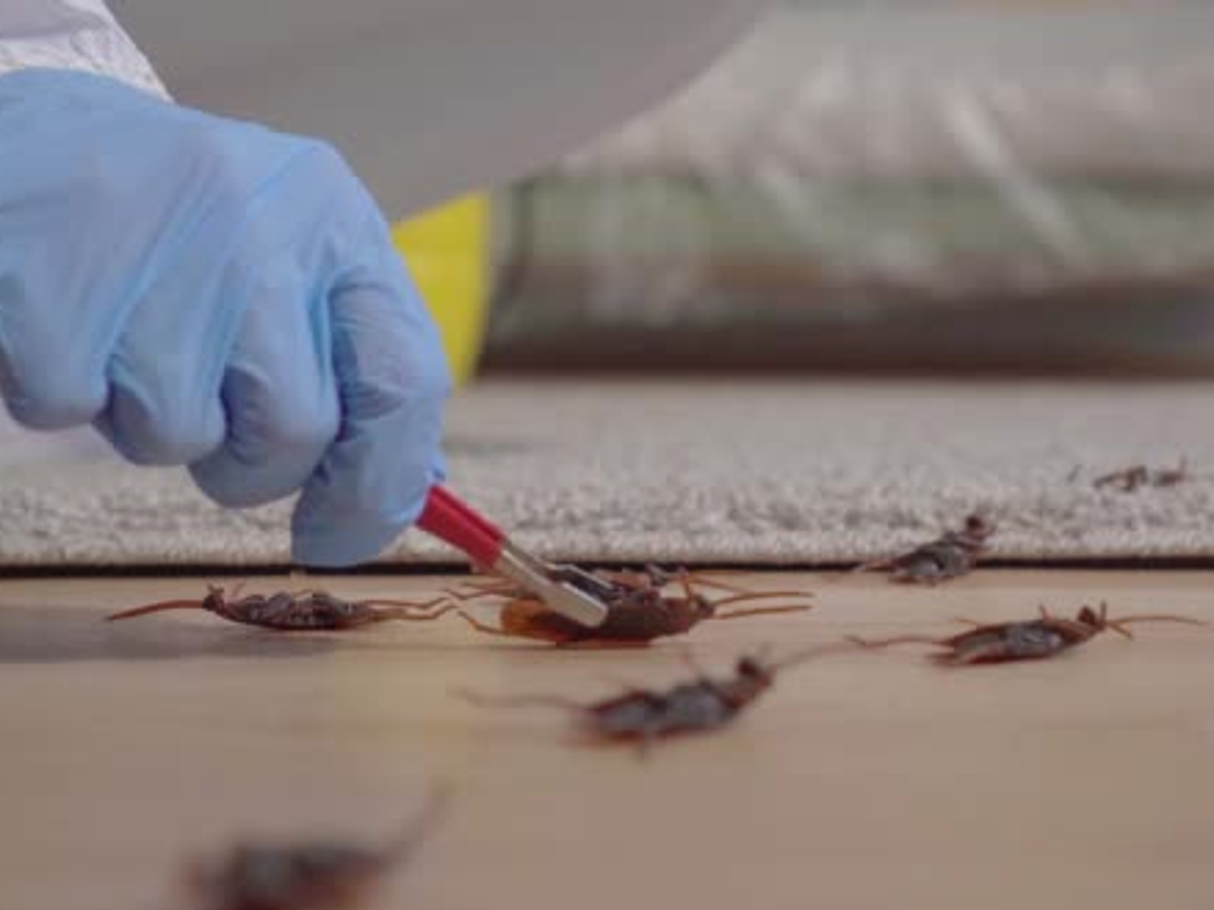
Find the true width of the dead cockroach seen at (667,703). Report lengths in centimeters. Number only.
1.4

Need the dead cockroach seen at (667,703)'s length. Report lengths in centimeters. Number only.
7.0

